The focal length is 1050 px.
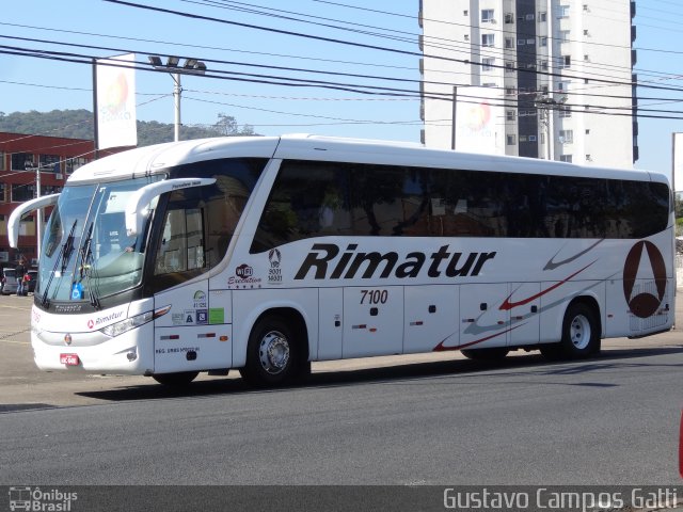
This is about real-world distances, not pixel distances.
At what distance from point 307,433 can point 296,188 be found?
20.4 feet

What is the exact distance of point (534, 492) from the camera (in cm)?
829

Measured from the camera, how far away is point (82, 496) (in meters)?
7.88

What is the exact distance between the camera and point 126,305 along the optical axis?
1453cm

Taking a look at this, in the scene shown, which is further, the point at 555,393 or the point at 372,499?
the point at 555,393

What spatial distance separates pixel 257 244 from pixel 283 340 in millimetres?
1560

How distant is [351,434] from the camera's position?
10.9m

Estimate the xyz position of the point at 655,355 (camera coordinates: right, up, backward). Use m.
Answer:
(6.44, -2.05, -21.53)

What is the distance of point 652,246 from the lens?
23.1 m

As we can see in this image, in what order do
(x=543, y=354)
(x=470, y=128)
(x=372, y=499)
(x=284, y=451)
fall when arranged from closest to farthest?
(x=372, y=499)
(x=284, y=451)
(x=543, y=354)
(x=470, y=128)

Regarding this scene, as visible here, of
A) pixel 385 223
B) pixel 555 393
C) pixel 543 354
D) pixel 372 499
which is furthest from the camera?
pixel 543 354

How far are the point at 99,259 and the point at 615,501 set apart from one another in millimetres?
9042

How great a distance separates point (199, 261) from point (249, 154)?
73.5 inches

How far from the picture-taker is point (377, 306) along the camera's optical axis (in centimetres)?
1748

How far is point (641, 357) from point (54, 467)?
14.7m

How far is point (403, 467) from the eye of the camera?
30.1ft

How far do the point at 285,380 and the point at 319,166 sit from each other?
11.3 ft

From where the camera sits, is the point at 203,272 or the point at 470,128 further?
the point at 470,128

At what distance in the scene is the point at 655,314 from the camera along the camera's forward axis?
22984 mm

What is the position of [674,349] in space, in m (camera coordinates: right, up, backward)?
(7.63, -2.14, -24.03)

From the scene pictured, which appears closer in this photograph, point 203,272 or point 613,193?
point 203,272

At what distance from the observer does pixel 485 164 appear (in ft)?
64.4

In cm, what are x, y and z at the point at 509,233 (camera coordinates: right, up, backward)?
(318, 43, -1988)
